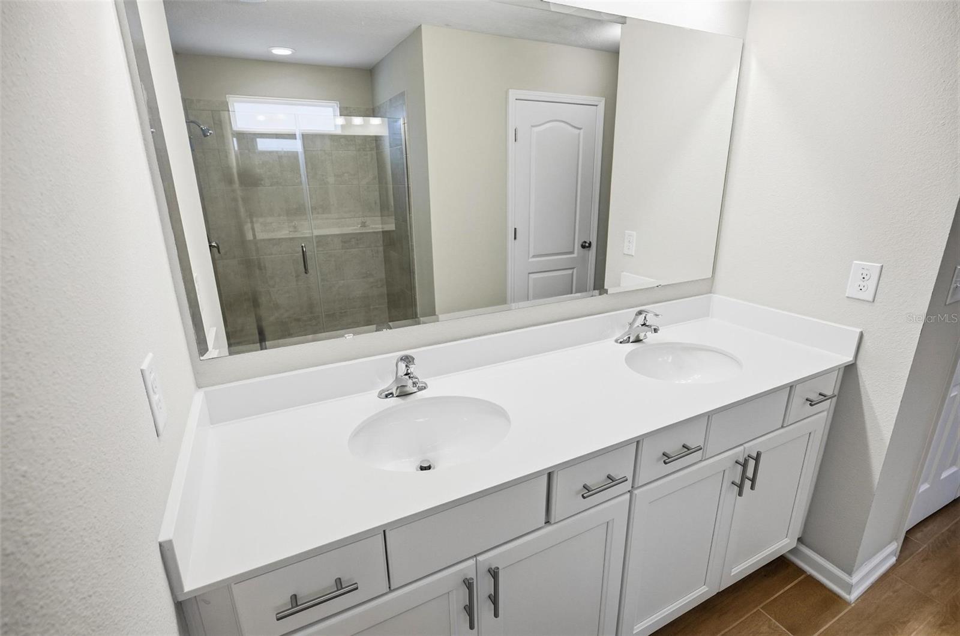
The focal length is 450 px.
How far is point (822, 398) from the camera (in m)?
1.47
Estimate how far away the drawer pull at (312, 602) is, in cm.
82.4
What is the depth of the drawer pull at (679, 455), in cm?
120.9
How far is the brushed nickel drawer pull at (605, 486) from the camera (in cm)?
110.0
